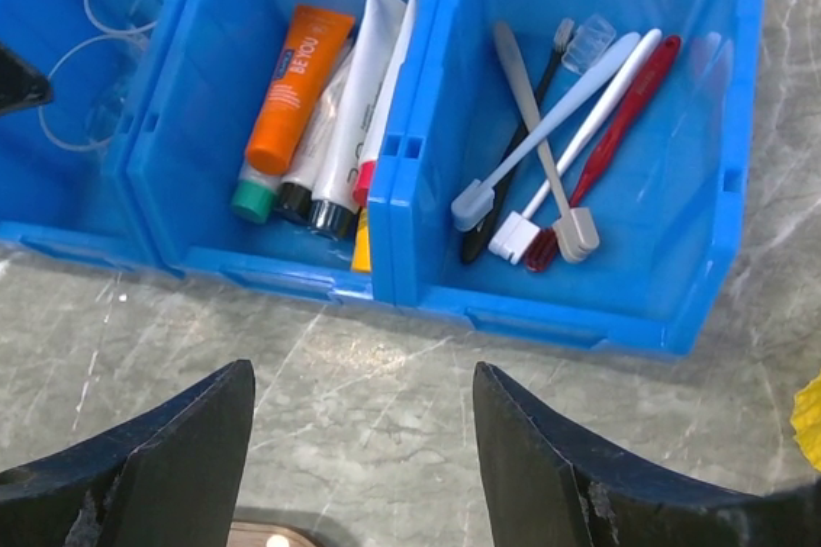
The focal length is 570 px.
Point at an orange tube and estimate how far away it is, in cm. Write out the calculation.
Location: (319, 31)
Edge pixels: (271, 82), (316, 98)
Apparent span = √((316 − 271)² + (98 − 82)²) = 48 px
True span ≈ 3.2 cm
Distance from the camera = focal length × true span ÷ apparent span = 570 × 3.2 ÷ 48 = 38.0 cm
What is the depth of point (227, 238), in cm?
39.5
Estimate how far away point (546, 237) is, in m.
0.34
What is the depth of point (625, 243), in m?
0.35
